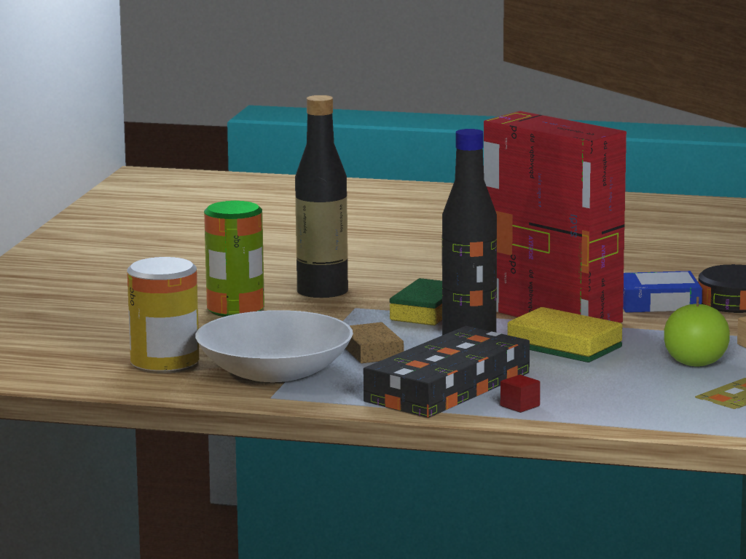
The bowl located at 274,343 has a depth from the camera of 2.9 m.
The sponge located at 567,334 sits 2.8 m from the camera.
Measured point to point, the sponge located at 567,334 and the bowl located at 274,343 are 0.3 m apart.
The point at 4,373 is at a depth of 2.8 m.
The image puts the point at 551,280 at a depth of 2.9 m.
